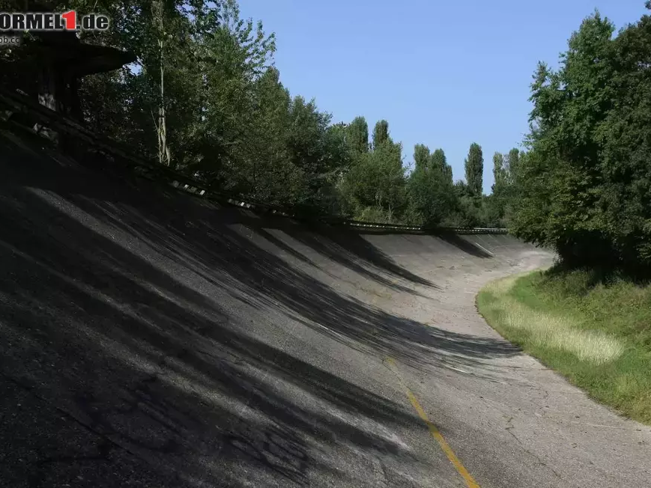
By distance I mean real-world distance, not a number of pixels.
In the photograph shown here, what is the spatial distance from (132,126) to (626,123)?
2432 cm

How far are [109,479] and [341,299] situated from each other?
18.6 meters

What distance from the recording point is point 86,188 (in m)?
15.7

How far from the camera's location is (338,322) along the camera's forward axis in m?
17.1

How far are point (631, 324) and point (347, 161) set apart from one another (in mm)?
36039

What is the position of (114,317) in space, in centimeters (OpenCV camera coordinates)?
(-301, 106, 889)

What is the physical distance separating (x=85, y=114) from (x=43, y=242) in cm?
2078

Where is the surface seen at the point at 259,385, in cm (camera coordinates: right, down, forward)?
(-90, 192, 841)

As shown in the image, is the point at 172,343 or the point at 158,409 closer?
the point at 158,409

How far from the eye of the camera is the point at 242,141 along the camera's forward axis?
3537 centimetres

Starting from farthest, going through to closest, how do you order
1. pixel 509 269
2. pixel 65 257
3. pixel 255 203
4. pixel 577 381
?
pixel 509 269, pixel 255 203, pixel 577 381, pixel 65 257

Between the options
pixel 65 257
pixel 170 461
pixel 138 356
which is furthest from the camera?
pixel 65 257

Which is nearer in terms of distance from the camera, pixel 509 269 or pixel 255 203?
pixel 255 203

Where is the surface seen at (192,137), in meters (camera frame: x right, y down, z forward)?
(-7.61, -6.10, 35.37)

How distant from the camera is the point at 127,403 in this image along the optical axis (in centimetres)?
630

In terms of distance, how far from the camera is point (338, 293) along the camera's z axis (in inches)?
962

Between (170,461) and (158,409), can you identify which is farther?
(158,409)

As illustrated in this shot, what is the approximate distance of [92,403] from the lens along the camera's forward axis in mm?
6021

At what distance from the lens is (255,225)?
28.9 m

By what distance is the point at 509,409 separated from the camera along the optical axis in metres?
10.3

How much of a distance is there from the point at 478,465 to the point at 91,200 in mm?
11549

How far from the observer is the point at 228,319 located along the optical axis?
11959 mm

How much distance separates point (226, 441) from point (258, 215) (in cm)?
2577
